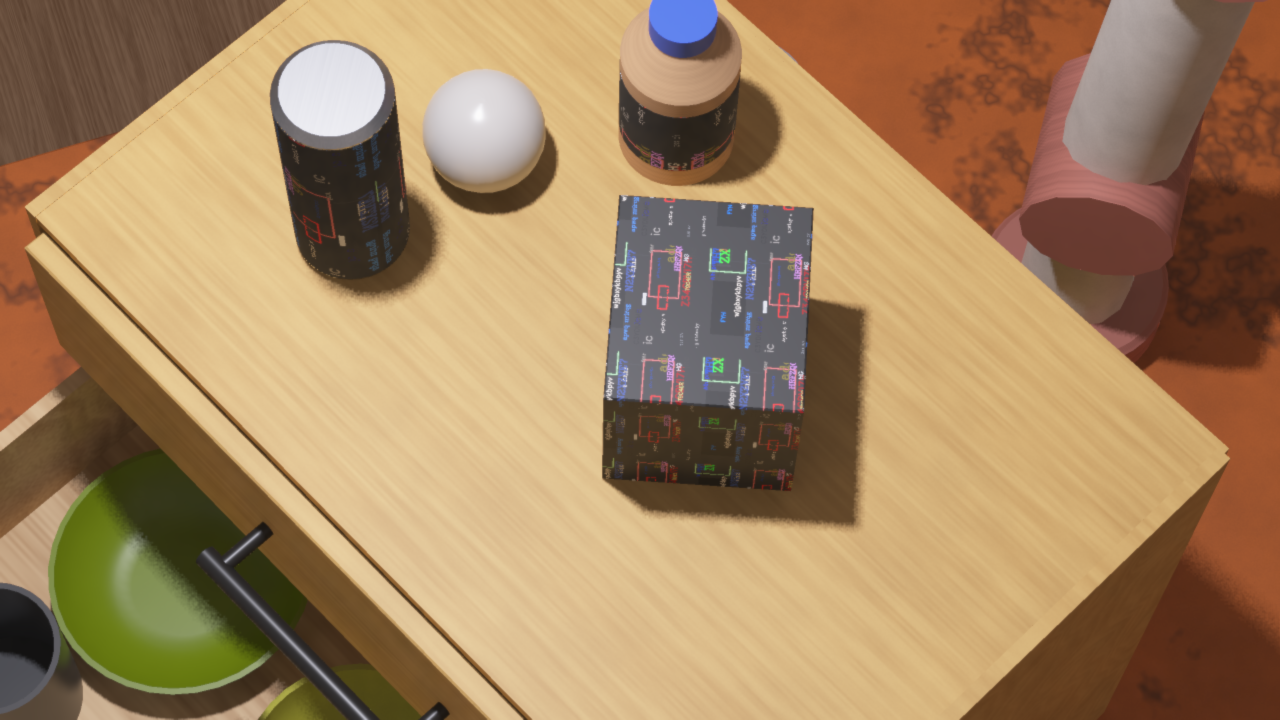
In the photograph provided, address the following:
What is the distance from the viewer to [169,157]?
144.5 cm

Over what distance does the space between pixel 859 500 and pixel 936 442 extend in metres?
0.045

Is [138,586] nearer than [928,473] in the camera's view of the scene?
No

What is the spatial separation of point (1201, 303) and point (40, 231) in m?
0.725

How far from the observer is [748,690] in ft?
4.405

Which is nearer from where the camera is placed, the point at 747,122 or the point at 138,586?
the point at 747,122

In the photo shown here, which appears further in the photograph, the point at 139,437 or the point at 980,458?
the point at 139,437

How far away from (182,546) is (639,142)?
36.6 centimetres

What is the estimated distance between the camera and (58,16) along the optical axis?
8.710 feet

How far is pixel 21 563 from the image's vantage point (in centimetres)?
161.3

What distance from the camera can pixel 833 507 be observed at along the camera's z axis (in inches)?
54.27

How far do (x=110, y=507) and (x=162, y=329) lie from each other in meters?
0.228

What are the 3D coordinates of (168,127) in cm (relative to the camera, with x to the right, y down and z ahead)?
(-22.1, -10.9, 145.2)

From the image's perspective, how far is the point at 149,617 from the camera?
62.90 inches

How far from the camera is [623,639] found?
135.1 cm

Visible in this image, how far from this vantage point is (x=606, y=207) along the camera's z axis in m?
1.438

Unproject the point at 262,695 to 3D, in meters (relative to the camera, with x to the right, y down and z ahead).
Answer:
(-0.193, 0.172, 1.586)
